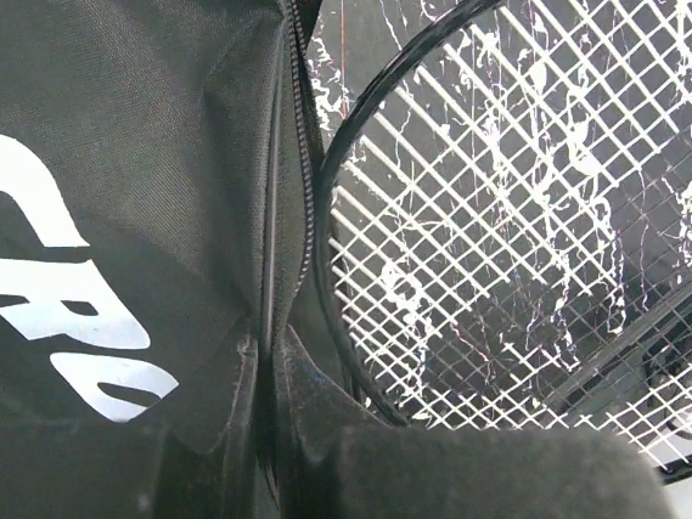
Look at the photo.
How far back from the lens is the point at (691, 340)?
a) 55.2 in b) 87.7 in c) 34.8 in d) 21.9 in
d)
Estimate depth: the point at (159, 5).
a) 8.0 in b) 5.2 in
a)
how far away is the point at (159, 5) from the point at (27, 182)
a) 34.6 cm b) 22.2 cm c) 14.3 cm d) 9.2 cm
d)
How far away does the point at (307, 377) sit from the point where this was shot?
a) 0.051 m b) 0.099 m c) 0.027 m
b)
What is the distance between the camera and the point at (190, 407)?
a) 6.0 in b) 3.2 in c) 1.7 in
b)
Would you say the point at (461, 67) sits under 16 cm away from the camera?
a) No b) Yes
a)
